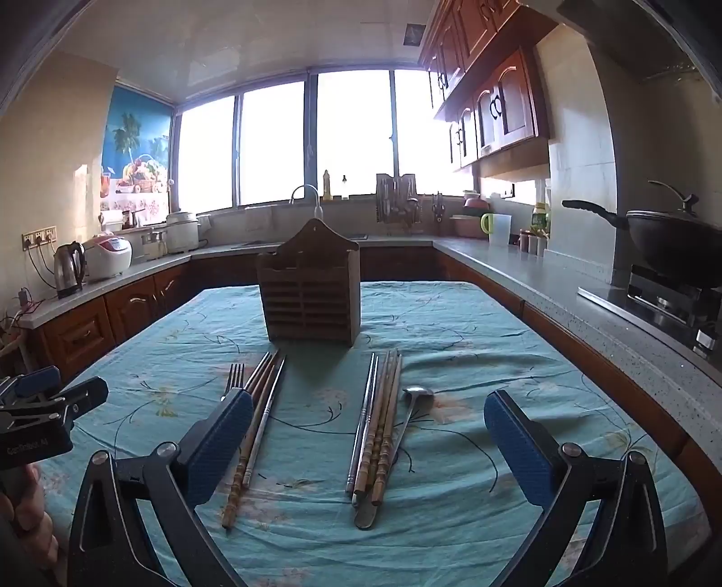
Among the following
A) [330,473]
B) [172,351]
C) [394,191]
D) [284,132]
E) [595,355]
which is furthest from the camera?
[284,132]

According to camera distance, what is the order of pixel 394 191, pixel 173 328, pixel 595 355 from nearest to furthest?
pixel 595 355 < pixel 173 328 < pixel 394 191

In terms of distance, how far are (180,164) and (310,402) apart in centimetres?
271.6

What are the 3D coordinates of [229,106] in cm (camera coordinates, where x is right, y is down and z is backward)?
(-121.5, -178.9, -172.9)

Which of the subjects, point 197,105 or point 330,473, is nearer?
point 330,473

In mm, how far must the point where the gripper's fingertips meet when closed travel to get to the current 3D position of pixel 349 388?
185

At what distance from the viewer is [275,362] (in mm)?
360

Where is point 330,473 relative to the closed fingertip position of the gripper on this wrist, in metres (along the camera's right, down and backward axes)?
(-0.029, 0.092, -0.061)

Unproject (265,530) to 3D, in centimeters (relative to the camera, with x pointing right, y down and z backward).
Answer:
(-6.8, 14.9, -13.4)

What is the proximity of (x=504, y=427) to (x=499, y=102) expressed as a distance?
4.435 ft

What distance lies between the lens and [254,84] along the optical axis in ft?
5.42

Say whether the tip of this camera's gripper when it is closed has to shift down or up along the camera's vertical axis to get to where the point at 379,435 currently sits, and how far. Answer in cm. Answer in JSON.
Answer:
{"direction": "down", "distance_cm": 7.3}

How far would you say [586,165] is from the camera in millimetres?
544

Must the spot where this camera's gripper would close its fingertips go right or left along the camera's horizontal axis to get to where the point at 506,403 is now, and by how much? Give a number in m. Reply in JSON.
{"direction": "right", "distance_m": 0.049}

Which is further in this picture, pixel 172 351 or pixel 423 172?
pixel 423 172

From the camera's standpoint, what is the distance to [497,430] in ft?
0.29

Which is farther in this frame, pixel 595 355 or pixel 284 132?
pixel 284 132

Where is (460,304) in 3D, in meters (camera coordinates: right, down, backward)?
(0.197, -0.011, -0.568)

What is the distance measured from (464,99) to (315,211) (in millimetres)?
1207

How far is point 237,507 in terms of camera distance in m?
0.15

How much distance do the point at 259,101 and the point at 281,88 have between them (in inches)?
8.73

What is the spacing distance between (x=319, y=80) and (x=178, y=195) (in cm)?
160.2

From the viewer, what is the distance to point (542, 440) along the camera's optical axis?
2.54 inches

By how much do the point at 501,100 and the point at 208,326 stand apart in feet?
4.44

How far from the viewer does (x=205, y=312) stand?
0.56 metres

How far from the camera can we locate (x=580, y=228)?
0.64 m

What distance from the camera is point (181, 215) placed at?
5.224 ft
